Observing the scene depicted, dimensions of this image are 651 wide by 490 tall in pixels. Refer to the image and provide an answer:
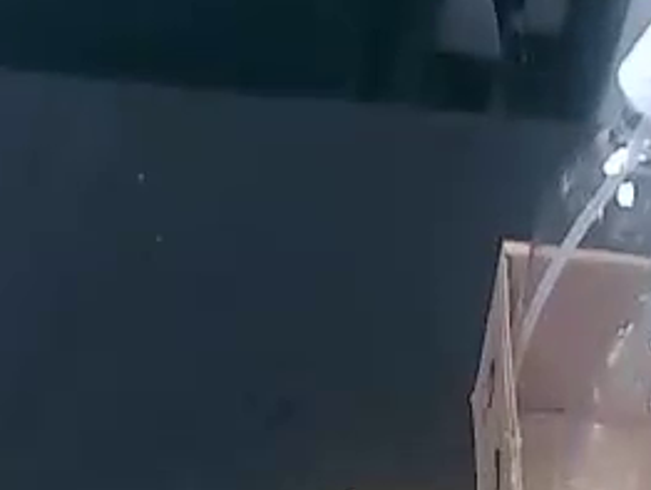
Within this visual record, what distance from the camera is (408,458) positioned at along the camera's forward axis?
0.285 meters

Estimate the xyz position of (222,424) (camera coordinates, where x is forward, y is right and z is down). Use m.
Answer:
(0.290, -0.027, 0.046)

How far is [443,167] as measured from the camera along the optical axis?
1.333 feet

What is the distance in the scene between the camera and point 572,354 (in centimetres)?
27.8

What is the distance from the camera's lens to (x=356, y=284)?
0.345 m

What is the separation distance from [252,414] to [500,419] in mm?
77

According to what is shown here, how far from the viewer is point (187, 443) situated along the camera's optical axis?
0.283 meters

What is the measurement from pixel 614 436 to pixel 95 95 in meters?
0.273

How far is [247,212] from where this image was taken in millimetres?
370

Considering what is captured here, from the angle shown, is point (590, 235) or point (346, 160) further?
point (346, 160)

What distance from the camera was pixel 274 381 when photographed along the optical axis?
12.02 inches

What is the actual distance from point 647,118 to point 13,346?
0.585ft

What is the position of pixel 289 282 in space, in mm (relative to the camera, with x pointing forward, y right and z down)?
(343, -11, 11)

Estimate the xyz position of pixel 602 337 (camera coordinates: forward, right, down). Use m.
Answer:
(0.274, 0.068, 0.022)

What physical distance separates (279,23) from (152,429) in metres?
0.374

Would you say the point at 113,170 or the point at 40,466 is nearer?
the point at 40,466

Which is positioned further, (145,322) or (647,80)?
(145,322)

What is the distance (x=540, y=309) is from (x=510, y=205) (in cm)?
12.6

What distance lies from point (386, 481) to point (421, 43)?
40.1 centimetres

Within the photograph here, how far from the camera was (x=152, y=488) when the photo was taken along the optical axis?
10.63 inches

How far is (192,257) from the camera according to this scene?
0.348m
